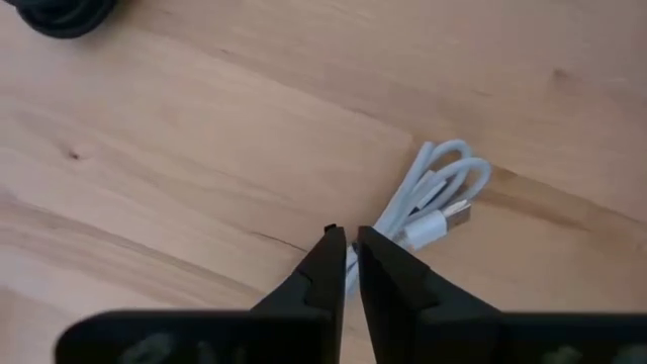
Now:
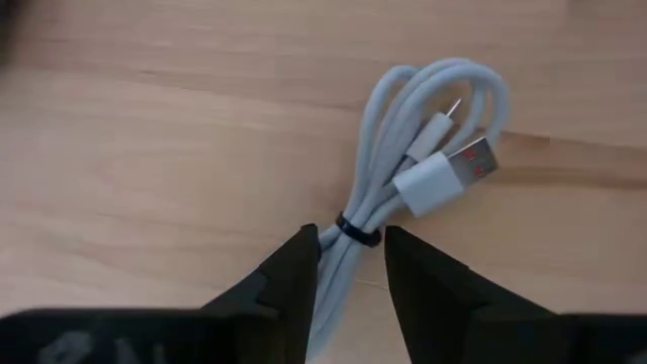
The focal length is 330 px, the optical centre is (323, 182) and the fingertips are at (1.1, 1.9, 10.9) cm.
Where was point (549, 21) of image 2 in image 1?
[535, 88]
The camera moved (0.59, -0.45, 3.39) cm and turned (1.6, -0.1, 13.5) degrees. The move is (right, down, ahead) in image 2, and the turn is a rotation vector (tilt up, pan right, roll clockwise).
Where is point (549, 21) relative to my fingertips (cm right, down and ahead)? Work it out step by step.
Same point in image 1: (535, 88)
Lens distortion: small
Without the rotation = (535, 88) rotated by (-1.6, 0.1, -13.5) degrees = (507, 51)
Disparity in x = 507 − 549 = -42 px
Pixels from centre = 507 − 323 = 184 px
Depth = (focal length × move right − pixels from centre × move ahead) ÷ disparity = (330 × 0.59 − 184 × 3.39) ÷ (-42) = (194.7 − 623.76) ÷ (-42) = -429.06 ÷ (-42) = 10.2 cm
Right of the camera ≈ 7.1 cm
Down from the camera ≈ -5.1 cm
From the fingertips = (right, down, depth) − fingertips = (7.1, -5.1, 10.2) − (1.1, 1.9, 10.9) = (6.0, -7.0, -0.7) cm
Is that point where the fingertips would close? no
